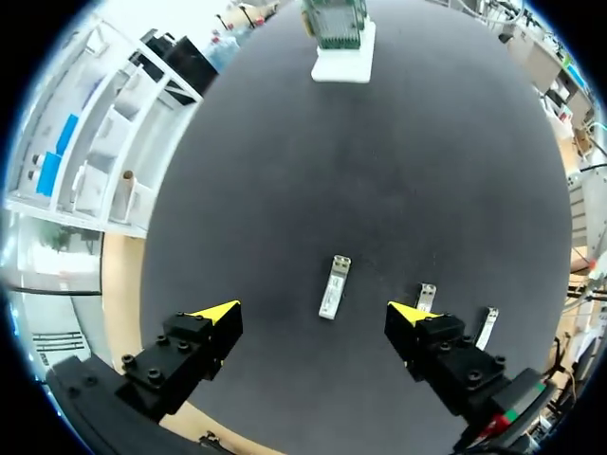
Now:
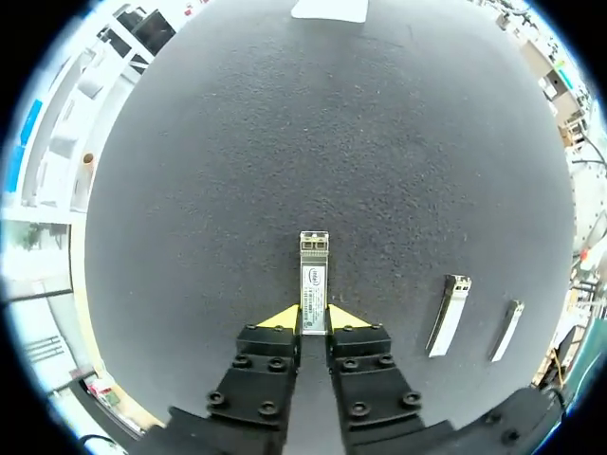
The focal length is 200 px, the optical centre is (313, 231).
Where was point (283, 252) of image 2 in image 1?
[305, 267]
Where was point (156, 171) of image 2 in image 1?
[212, 203]
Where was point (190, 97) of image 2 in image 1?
[235, 146]
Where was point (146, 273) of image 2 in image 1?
[201, 278]
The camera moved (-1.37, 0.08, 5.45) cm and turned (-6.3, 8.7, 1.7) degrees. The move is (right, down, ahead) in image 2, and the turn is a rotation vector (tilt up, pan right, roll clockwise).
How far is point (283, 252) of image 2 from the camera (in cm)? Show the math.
Same point in image 1: (305, 267)
Lens distortion: small
Without the rotation = (305, 267) rotated by (6.3, -8.7, -1.7) degrees = (275, 246)
Disparity in x = 275 − 283 = -8 px, too small to triangulate
Depth ≈ 10.5 cm
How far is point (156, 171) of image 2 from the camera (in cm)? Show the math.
Same point in image 1: (212, 203)
Lens distortion: too large to triangulate
Depth ≈ 11.4 cm
